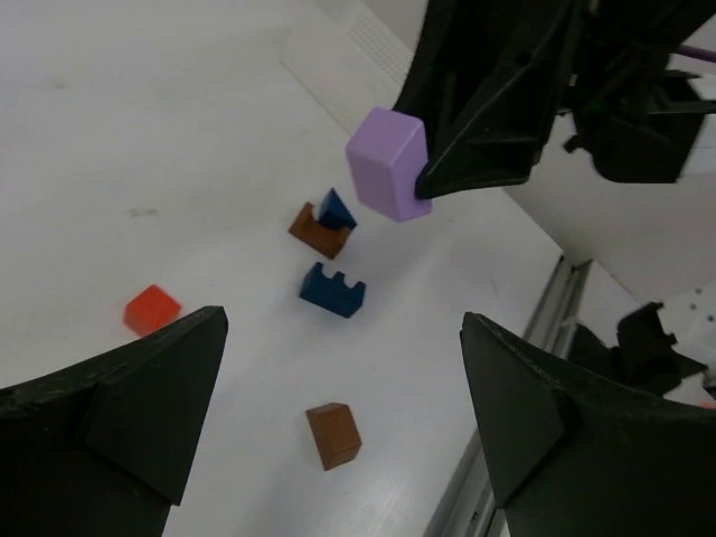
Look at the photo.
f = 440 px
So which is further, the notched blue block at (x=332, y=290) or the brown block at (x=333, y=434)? It would be the notched blue block.
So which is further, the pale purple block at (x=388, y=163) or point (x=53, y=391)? It would be the pale purple block at (x=388, y=163).
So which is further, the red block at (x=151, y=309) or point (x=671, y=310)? It would be point (x=671, y=310).
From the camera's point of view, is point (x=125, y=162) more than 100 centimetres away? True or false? False.
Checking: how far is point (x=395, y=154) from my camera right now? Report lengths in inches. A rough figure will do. Depth: 7 inches.
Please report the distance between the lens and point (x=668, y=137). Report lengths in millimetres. 293 millimetres or so.
